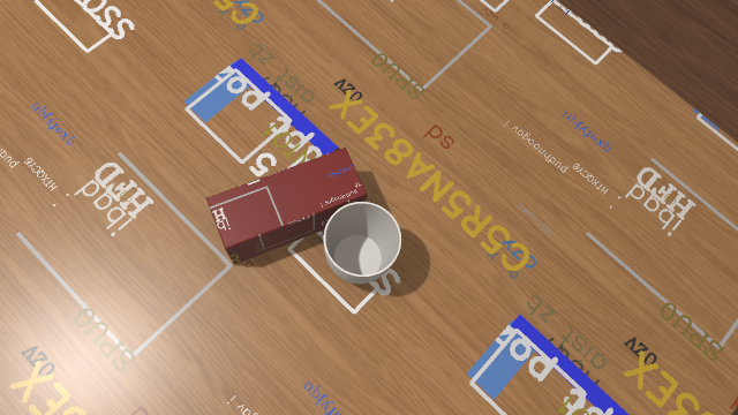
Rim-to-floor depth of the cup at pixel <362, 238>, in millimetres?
52 mm

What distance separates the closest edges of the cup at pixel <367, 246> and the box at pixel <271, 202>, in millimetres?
5 mm

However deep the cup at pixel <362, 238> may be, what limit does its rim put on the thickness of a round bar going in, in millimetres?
49 mm

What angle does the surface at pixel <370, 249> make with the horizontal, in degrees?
1 deg

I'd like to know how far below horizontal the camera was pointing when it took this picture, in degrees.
71 deg

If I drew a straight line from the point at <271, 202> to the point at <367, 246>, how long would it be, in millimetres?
82 mm

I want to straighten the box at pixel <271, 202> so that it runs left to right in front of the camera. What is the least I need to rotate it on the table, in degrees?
24 deg

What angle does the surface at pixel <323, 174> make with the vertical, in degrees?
90 deg

